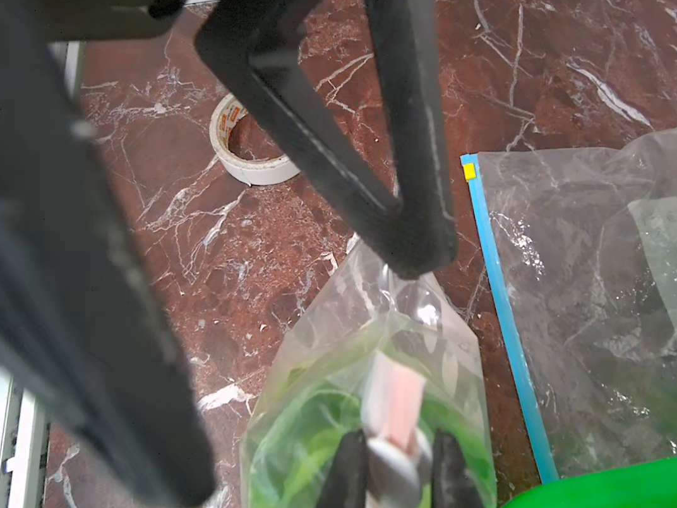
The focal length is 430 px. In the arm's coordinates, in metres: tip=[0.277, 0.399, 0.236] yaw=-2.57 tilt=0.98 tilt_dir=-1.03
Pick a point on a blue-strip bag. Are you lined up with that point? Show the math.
Blue-strip bag: pixel (590, 285)
Going straight down, the gripper lands at: (382, 462)
Error right in the image ≈ 0.165 m
Error up in the image ≈ 0.118 m
Image right, in the arm's axes = (cos(yaw), sin(yaw)) = (cos(-2.57), sin(-2.57)) = (-0.841, -0.541)
Image up, in the arm's axes = (-sin(yaw), cos(yaw)) = (0.541, -0.841)
Move = error right × image right + error up × image up = 0.165 × (-0.841, -0.541) + 0.118 × (0.541, -0.841) = (-0.075, -0.189) m
New position = tip + move = (0.277, 0.399) + (-0.075, -0.189) = (0.202, 0.210) m
Distance to move = √((-0.075)² + (-0.189)²) = 0.203 m
Lined up (within 0.02 m)? 0.203 ≥ 0.02, so no
